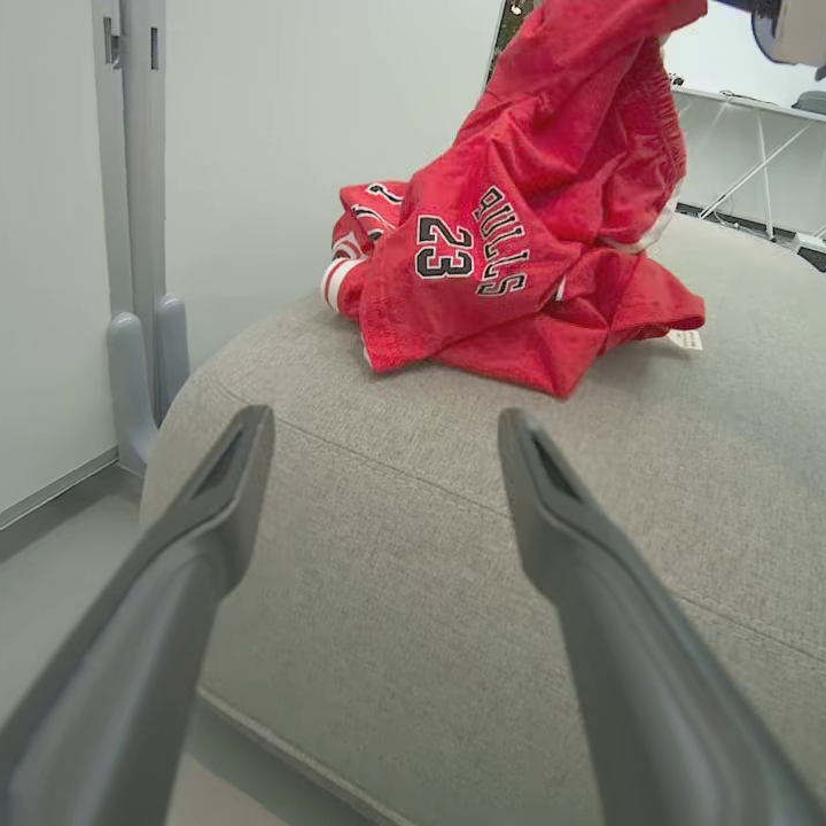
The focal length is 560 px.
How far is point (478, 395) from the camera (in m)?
0.307
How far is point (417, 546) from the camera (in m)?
0.264
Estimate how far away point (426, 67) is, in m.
0.979
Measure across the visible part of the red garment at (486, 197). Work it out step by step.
Physical size ≈ 20.2 cm
Edges: (341, 197), (674, 198)
Apparent size = √((674 - 341)² + (198 - 197)²) = 333 px
